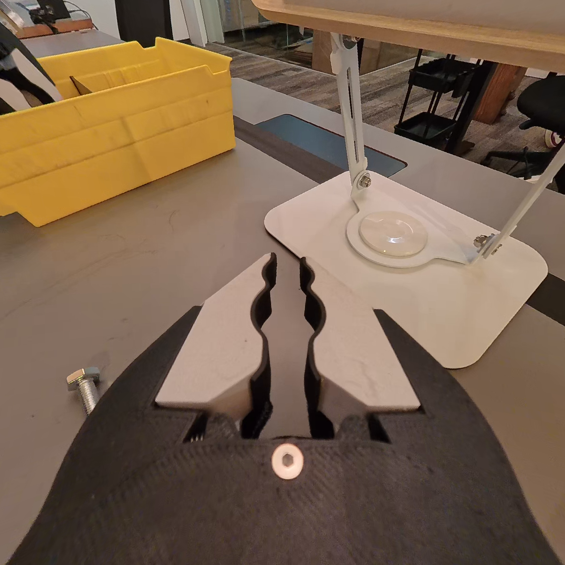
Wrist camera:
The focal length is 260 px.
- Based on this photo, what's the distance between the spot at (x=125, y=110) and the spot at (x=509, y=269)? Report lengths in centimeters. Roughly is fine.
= 40
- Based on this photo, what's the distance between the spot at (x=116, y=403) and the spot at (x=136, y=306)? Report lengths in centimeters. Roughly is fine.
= 18
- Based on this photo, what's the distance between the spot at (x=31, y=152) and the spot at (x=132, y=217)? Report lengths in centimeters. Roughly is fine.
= 9
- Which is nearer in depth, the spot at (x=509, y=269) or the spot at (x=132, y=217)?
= spot at (x=509, y=269)
